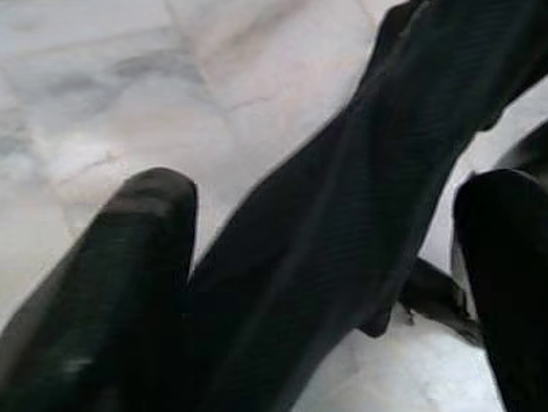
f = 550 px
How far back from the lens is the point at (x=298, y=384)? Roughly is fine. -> I'd say 89 millimetres.
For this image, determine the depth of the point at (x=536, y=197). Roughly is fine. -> It's roughly 79 millimetres from the lens.
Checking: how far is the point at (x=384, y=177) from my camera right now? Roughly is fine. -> The point at (x=384, y=177) sits about 86 millimetres away.
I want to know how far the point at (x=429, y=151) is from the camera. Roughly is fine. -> Maybe 85 millimetres.
